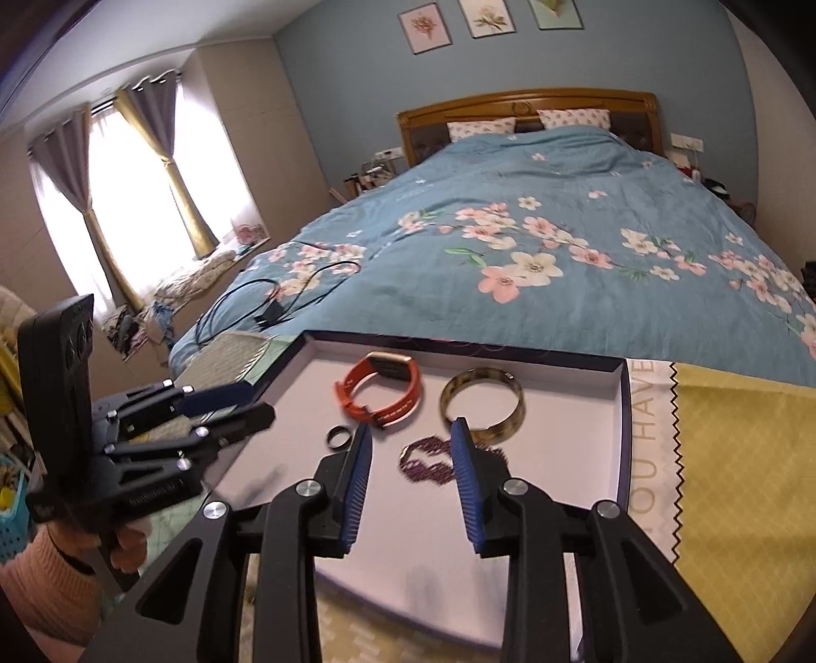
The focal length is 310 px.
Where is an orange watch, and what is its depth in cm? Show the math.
Pixel: (398, 366)
Opposite edges: (350, 416), (415, 360)
Span in the image = √((415 - 350)² + (416 - 360)²) = 86 px
Real span ≈ 6.6 cm
Depth = focal length × real span / span in the image = 310 × 6.6 / 86 = 23.8 cm
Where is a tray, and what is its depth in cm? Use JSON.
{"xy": [412, 562], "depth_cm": 15.2}
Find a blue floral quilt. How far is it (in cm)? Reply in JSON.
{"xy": [567, 238], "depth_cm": 55.6}
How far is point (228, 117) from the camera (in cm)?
156.7
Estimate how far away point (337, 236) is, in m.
1.043
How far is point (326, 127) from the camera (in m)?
2.156
